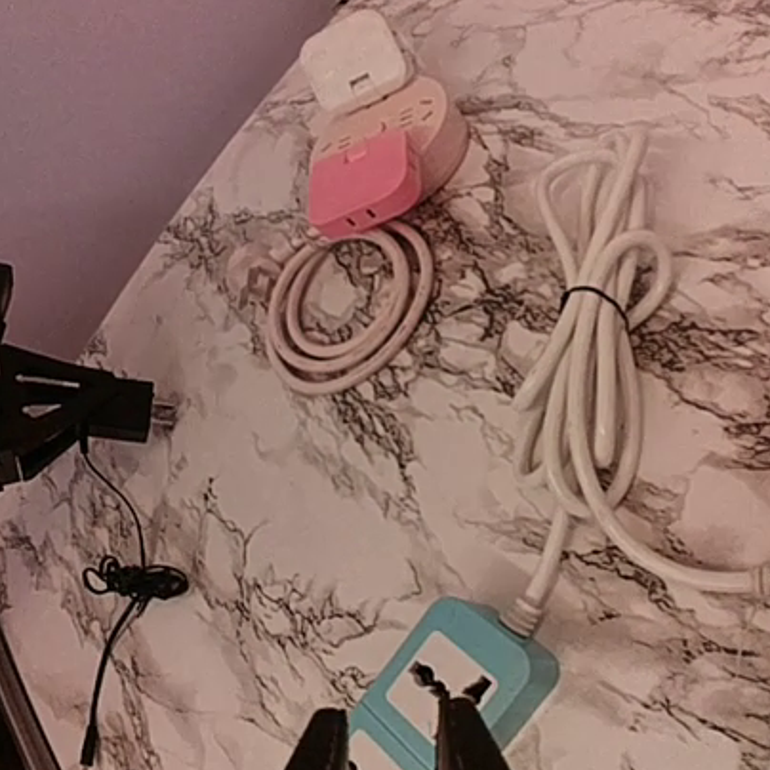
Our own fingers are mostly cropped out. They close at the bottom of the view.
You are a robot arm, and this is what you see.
- Could you tell me the side and height adjustment to line the gripper up with the white plug at (355,63), in centimeters?
- 1.5 centimetres left, then 11.3 centimetres up
- does the tool need to go right to center on the teal power strip at (462,652)
- yes
- How far must the jaws travel forward to reach the level of the teal power strip at (462,652), in centimeters?
- roughly 9.9 centimetres
